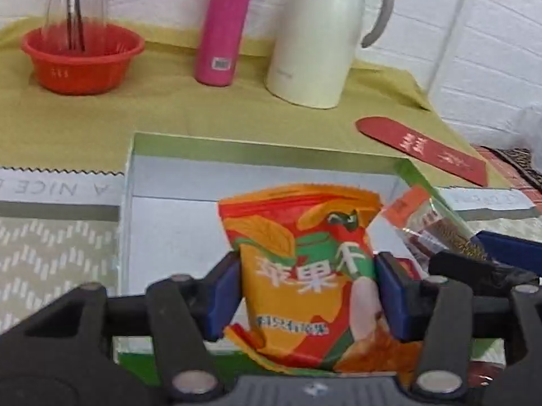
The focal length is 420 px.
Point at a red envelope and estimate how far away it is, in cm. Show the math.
Location: (382, 129)
Endpoints: (360, 119), (487, 176)
Span in pixels = √((487 - 360)² + (176 - 119)²) = 139 px
Real span ≈ 22.6 cm
Depth = focal length · real span / span in pixels = 420 · 22.6 / 139 = 68.3 cm
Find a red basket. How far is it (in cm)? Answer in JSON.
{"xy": [61, 74], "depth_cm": 44.8}
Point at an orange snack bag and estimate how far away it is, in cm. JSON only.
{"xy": [301, 240], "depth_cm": 15.2}
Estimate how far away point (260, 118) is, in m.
0.58
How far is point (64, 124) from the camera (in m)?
0.42
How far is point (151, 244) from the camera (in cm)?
31.3
